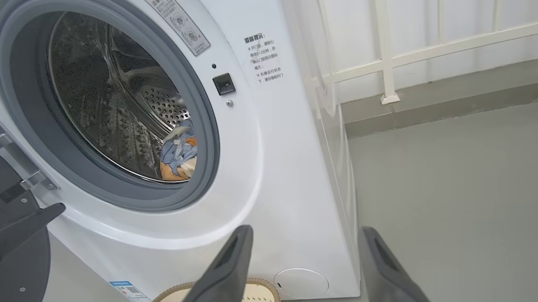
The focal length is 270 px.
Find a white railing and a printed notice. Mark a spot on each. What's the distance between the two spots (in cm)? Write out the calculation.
White railing: pixel (474, 40), depth ≈ 92.8 cm
Printed notice: pixel (265, 62), depth ≈ 27.3 cm
Offset across the image ≈ 77.7 cm
Depth offset = 92.8 - 27.3 = 65.5 cm
Straight-line distance = √(offset across the image² + depth offset²) = √(77.7² + 65.5²) = 101.6 cm
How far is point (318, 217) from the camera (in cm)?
39.0
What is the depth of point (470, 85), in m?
0.98
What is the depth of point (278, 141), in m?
0.33
